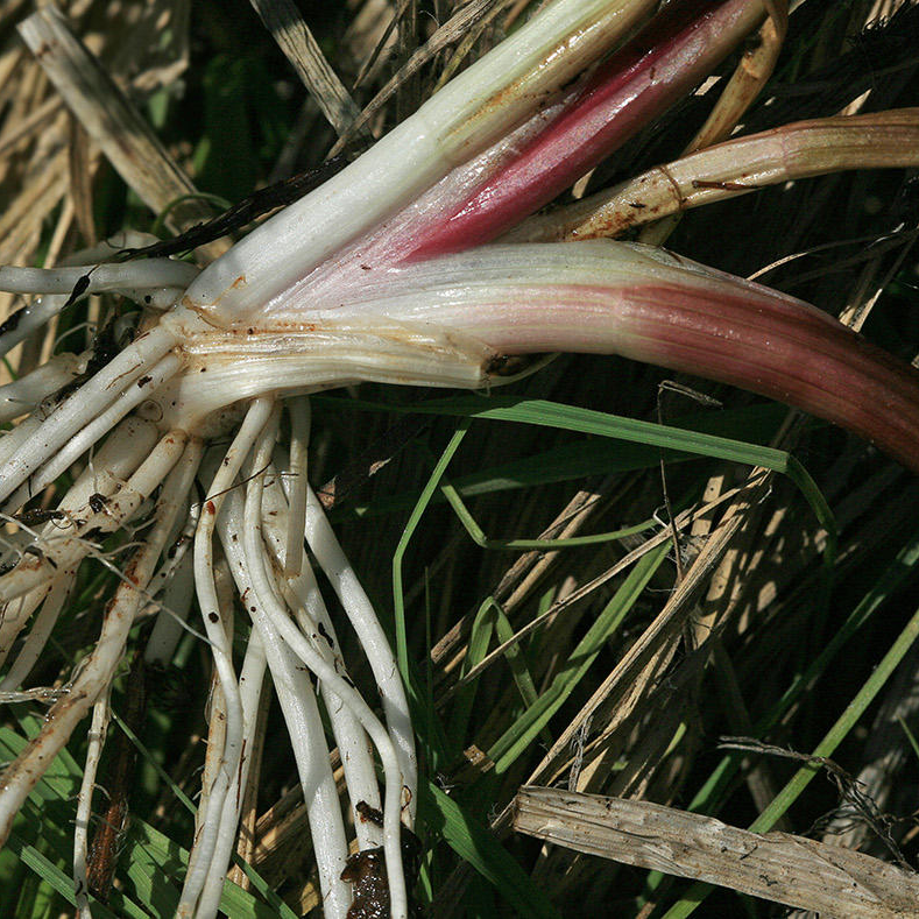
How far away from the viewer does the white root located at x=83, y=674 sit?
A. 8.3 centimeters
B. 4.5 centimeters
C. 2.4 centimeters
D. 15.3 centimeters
D. 15.3 centimeters

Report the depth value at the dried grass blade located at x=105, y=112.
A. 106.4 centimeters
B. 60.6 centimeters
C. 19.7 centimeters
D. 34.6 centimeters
C. 19.7 centimeters

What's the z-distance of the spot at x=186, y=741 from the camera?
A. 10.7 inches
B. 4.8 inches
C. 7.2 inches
C. 7.2 inches

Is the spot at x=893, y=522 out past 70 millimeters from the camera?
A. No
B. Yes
B. Yes

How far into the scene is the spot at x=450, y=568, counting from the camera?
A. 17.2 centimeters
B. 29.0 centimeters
A. 17.2 centimeters

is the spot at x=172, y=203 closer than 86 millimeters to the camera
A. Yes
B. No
B. No

